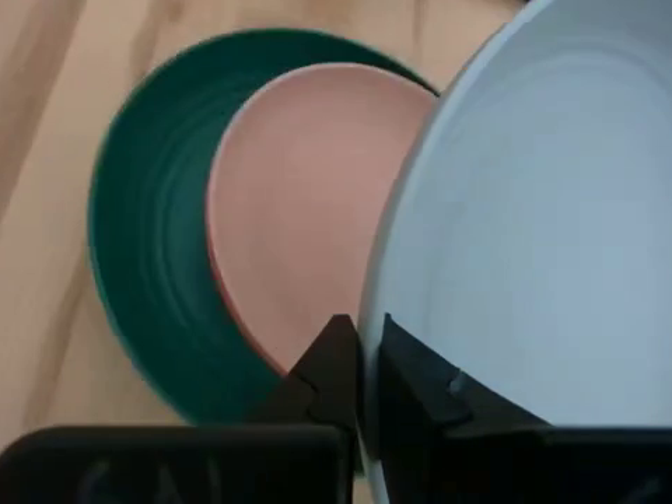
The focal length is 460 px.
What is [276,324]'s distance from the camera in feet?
0.642

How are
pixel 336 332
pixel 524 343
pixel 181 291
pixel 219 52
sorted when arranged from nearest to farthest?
pixel 336 332, pixel 524 343, pixel 181 291, pixel 219 52

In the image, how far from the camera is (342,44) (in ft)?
0.873

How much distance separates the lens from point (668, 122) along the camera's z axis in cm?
15.2

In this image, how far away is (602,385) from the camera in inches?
6.12

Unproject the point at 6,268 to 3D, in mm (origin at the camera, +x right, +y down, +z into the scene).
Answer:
(-159, 8, 209)

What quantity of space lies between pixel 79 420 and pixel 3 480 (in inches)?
7.85

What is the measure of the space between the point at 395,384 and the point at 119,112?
0.609 ft

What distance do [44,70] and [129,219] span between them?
0.121 meters

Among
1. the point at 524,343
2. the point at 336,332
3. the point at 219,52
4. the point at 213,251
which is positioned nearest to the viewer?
the point at 336,332

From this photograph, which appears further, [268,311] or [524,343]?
[268,311]

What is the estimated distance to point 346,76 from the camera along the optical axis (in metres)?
0.237

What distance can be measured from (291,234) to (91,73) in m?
0.158

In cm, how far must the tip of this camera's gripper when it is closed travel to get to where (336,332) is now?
1.7

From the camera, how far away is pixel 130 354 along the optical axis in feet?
0.586

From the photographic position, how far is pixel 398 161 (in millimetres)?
254

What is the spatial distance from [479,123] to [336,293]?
0.120 metres

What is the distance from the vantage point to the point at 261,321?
19.1 cm

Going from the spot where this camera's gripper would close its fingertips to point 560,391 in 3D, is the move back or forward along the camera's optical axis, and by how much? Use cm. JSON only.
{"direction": "forward", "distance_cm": 3.9}

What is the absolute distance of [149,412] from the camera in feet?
0.698

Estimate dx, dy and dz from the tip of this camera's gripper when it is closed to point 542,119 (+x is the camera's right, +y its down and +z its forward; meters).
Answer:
(0.053, -0.057, 0.021)

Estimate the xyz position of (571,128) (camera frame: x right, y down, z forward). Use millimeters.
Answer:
(69, -36, 136)

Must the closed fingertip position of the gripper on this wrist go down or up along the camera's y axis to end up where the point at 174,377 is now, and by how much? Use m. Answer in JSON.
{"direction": "down", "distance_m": 0.034}

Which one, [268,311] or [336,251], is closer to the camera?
[268,311]

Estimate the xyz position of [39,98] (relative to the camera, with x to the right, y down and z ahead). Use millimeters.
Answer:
(-163, -84, 240)

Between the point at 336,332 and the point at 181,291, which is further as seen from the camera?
the point at 181,291

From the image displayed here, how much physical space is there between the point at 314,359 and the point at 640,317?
0.444 feet
